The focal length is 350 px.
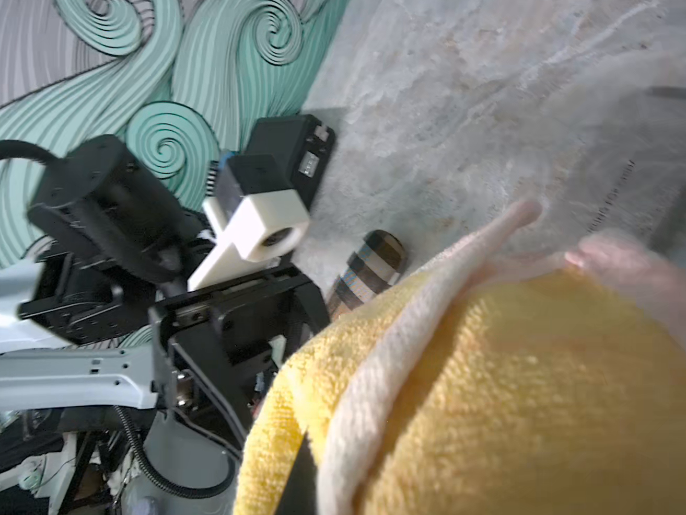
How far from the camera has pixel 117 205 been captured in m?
0.222

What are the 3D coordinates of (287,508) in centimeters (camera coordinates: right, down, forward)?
(-1.0, 4.4, 6.8)

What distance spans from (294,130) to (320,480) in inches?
21.90

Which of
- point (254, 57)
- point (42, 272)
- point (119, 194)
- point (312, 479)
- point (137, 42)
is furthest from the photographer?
point (254, 57)

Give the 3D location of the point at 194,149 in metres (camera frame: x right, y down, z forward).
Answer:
(-0.294, -0.201, 0.693)

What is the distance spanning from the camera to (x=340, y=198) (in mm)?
534

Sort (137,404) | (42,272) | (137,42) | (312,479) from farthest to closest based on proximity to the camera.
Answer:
(137,42)
(137,404)
(42,272)
(312,479)

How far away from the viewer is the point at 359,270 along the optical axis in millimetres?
405

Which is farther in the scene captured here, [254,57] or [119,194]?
[254,57]

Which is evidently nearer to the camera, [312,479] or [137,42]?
[312,479]

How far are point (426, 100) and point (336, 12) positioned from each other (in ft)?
1.410

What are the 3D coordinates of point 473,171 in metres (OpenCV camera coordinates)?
(0.142, -0.087, 0.378)

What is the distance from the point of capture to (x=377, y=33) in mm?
594

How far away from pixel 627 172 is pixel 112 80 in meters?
0.717

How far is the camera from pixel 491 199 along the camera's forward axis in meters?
0.353

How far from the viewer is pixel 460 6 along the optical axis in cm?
46.4

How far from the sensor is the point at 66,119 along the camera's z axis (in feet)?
1.879

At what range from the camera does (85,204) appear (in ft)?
0.686

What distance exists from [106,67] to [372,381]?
71.3 cm

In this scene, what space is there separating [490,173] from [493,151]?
24 millimetres

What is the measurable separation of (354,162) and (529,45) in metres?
0.257

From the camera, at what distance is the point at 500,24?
0.406 metres

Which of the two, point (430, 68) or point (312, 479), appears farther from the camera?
point (430, 68)
